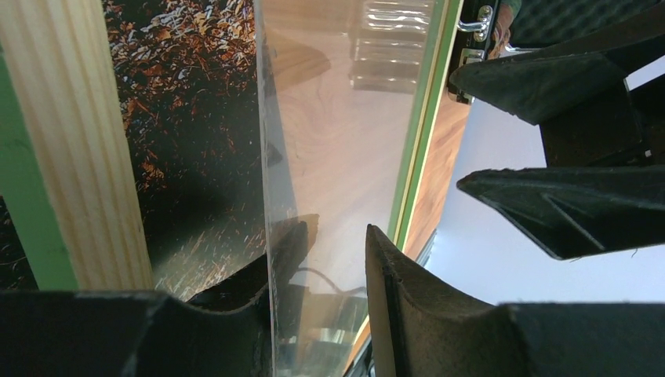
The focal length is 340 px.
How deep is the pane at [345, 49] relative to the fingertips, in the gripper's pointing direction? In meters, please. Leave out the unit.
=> 0.099
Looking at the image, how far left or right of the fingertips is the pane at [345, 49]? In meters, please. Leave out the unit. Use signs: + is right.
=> 0.005
